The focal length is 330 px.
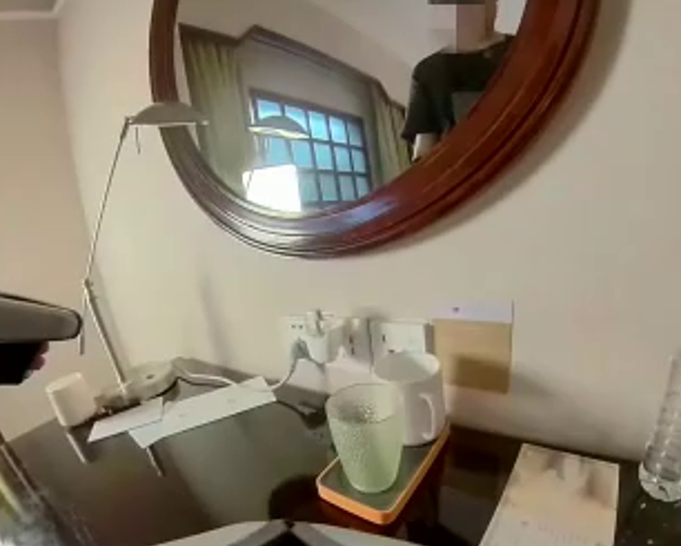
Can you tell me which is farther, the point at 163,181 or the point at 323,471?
the point at 163,181

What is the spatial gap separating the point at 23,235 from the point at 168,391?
928mm

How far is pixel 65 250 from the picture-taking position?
1.064 metres

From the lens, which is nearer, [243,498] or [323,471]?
[243,498]

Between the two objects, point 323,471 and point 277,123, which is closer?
point 323,471

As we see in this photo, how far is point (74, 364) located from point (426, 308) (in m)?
1.313

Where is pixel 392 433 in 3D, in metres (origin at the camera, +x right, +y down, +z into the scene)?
(0.054, 0.152, 0.301)

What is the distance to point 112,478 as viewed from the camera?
1.189ft

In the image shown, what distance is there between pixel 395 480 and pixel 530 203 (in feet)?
1.081

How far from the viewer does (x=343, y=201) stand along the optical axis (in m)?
0.472

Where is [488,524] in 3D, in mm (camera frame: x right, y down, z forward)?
(152, 232, 258)

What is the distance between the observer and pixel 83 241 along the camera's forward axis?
1.120 meters

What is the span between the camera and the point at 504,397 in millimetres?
396

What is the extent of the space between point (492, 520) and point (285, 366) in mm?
456

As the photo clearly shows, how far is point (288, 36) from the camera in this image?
1.571ft

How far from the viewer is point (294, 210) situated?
0.528 metres

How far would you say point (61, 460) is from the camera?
403 mm
